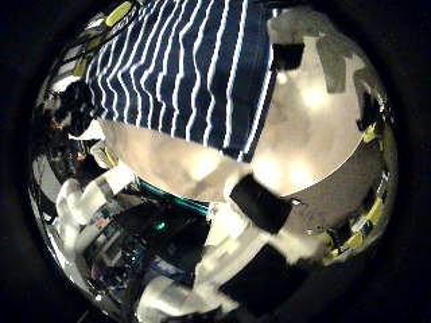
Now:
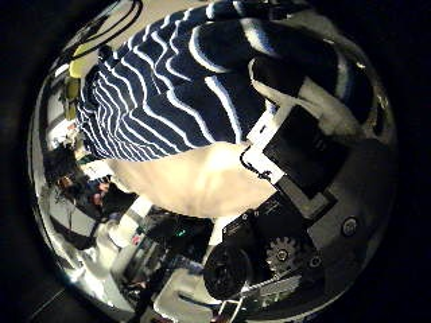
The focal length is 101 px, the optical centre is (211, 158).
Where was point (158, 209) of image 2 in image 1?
[135, 188]
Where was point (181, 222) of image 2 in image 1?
[164, 210]
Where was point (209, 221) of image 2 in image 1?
[200, 216]
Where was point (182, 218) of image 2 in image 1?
[165, 206]
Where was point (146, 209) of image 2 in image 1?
[120, 183]
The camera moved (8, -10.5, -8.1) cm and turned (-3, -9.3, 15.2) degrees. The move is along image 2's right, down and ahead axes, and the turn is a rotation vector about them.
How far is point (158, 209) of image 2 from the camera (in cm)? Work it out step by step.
In image 1: (135, 188)
Lens distortion: too large to triangulate
Depth by eye ≈ 53.8 cm
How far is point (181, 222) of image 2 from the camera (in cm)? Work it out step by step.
In image 1: (164, 210)
Lens distortion: too large to triangulate
Depth by eye ≈ 43.8 cm
